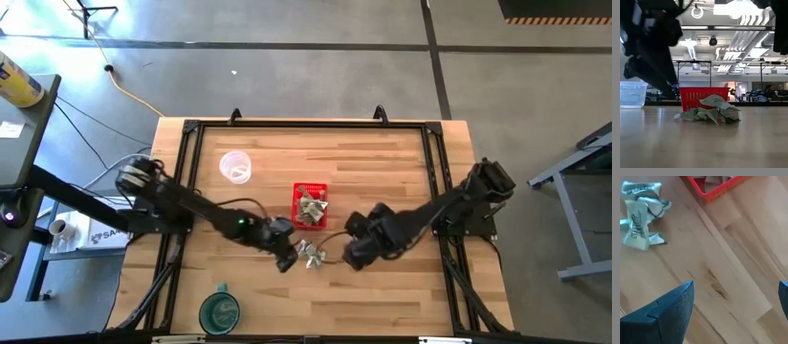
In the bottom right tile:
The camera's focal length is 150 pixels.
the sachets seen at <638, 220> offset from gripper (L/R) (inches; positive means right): -4.7
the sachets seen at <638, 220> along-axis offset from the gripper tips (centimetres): 10.2
